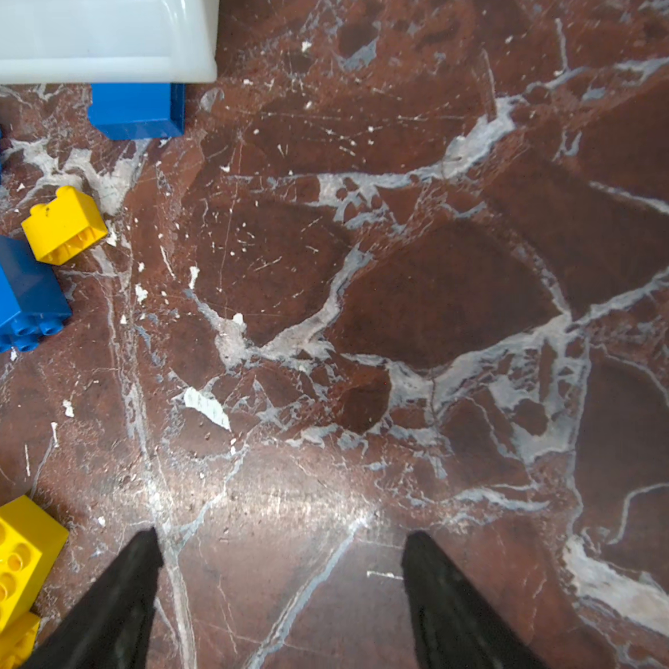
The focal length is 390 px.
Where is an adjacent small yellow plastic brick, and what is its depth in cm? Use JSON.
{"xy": [63, 229], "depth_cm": 18.0}
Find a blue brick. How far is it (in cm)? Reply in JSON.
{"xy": [2, 291], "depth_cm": 16.8}
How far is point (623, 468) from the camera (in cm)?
15.3
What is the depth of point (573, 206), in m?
0.16
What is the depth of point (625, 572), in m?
0.15
